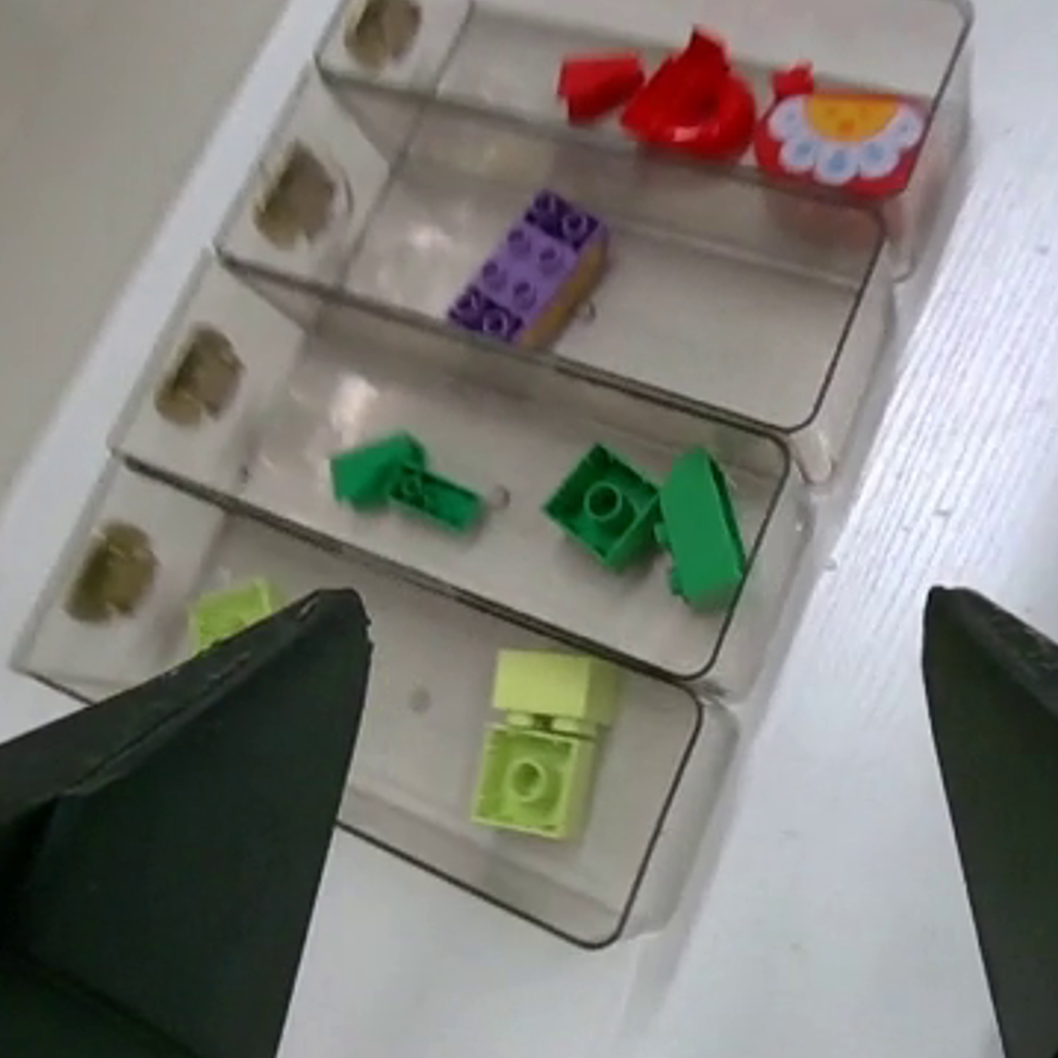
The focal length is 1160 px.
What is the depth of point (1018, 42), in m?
0.43
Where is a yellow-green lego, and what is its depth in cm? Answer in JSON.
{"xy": [549, 691], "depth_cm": 36.9}
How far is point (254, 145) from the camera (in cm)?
50.5
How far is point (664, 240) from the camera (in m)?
0.44
